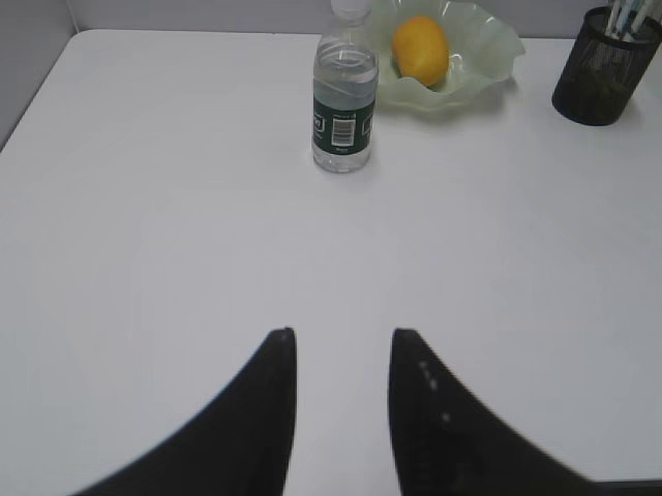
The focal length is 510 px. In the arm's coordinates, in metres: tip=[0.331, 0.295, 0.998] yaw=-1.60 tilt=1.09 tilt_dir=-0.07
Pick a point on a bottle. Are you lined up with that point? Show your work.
Bottle: pixel (345, 69)
Where the gripper would land if lowered straight down: below the picture
Offset right in the picture ~ 0.017 m
Offset up in the picture ~ 0.332 m
Picture right, in the arm's axes = (cos(yaw), sin(yaw)) = (cos(-1.60), sin(-1.60)) = (-0.029, -1.000)
Picture up, in the arm's axes = (-sin(yaw), cos(yaw)) = (1.000, -0.029)
Move = offset right * picture right + offset up * picture up = 0.017 * (-0.029, -1.000) + 0.332 * (1.000, -0.029) = (0.332, -0.027) m
Goal = tip + move = (0.331, 0.295) + (0.332, -0.027) = (0.663, 0.268) m
Length of the move = sqrt(0.332**2 + (-0.027)**2) = 0.333 m
Lined up (within 0.02 m)? 0.333 >= 0.02, so no
